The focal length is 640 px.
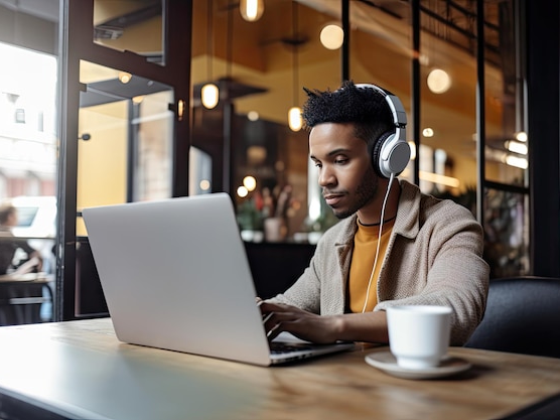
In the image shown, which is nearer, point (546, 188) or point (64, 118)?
point (64, 118)

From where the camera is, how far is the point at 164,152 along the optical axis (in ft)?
9.72

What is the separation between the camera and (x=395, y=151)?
4.84 feet

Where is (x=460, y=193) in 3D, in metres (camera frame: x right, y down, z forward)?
(1.59, -0.14, 5.67)

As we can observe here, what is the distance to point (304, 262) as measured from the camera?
5.56 metres

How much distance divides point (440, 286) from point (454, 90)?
3996mm

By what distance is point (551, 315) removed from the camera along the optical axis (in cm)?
143

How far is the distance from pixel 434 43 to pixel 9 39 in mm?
2880

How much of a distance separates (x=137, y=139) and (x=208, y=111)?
192 inches

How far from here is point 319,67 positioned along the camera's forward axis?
24.9 ft

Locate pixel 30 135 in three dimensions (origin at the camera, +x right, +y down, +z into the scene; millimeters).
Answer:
(-1127, -337, 2901)

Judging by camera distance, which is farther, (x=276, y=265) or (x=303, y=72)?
(x=303, y=72)

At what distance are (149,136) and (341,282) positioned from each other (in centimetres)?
197

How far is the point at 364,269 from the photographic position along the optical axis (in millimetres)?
1564

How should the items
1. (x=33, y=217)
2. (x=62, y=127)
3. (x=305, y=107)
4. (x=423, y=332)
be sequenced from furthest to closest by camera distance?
(x=33, y=217) > (x=62, y=127) > (x=305, y=107) > (x=423, y=332)

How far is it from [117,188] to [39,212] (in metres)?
0.46

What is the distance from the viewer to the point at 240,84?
7.61 m

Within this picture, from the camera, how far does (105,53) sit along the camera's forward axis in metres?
2.52

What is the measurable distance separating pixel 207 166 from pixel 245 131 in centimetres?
132

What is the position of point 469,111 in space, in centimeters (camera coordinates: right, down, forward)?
(139, -72, 472)

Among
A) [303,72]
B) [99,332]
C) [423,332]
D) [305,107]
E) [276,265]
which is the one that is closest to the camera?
[423,332]

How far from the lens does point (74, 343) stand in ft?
3.86

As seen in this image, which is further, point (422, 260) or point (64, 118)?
point (64, 118)
